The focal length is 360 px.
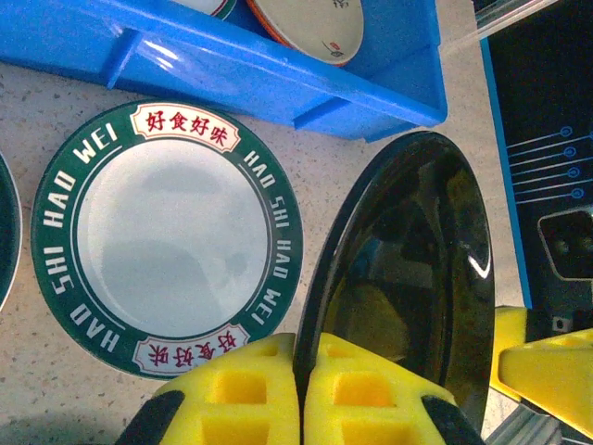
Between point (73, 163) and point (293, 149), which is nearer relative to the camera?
point (73, 163)

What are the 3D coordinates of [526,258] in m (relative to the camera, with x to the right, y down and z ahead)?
(0.434, 0.068, 0.674)

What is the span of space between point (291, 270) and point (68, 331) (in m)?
0.153

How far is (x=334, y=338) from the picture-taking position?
0.086 metres

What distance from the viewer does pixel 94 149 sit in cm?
20.7

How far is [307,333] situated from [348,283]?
0.059 meters

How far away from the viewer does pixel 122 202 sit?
21.9 cm

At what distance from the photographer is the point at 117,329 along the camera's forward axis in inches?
8.00

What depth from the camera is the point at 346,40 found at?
1.170ft

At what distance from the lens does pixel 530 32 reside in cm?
66.4

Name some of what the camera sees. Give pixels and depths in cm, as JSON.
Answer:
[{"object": "bin wall", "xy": [279, 70], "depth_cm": 20.1}, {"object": "dark plate", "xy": [407, 269], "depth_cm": 15.8}]

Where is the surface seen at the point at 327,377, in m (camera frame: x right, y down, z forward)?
(0.006, 0.029, 0.068)

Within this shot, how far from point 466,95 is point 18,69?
599 mm

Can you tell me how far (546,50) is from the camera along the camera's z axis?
64.5 centimetres

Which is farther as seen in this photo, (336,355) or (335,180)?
(335,180)

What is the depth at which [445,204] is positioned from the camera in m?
0.162

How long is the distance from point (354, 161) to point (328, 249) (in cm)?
31.1

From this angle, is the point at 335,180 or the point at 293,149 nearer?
the point at 293,149
